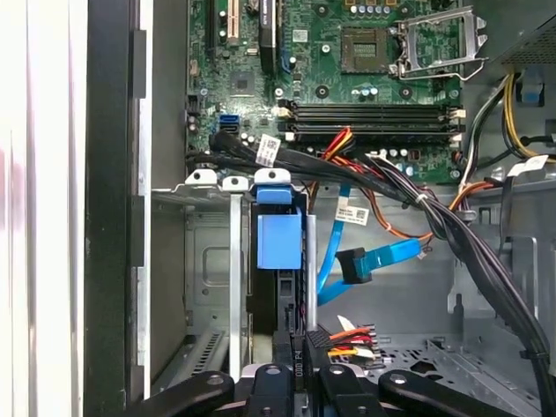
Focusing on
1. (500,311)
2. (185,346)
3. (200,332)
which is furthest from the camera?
(200,332)

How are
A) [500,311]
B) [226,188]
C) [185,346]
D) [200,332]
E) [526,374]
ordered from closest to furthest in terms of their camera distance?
[226,188], [500,311], [526,374], [185,346], [200,332]

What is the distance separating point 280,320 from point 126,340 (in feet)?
0.233

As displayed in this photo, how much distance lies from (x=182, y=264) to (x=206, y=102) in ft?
0.475

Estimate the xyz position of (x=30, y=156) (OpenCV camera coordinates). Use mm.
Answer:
(-235, -49, 328)

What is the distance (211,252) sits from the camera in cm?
32.1

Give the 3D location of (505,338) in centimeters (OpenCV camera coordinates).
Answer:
(17.1, 9.7, 25.9)

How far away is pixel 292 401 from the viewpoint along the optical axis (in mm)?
97

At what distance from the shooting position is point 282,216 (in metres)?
0.169

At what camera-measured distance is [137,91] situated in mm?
159

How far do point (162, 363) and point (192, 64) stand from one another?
0.245m

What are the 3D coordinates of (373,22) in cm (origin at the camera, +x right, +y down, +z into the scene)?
(8.6, -16.8, 31.6)

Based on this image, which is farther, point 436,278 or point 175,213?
point 436,278

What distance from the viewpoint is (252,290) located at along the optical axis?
0.173 meters

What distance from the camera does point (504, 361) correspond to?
257 mm

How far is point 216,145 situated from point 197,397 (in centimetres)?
20.5

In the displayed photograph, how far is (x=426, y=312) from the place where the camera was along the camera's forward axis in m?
0.324

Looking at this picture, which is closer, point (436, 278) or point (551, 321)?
point (551, 321)

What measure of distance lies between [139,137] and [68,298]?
24.3cm

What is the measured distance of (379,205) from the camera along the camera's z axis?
0.322 m

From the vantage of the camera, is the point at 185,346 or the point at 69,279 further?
the point at 69,279

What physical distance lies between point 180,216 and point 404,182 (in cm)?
18.4

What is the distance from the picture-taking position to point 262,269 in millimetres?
172
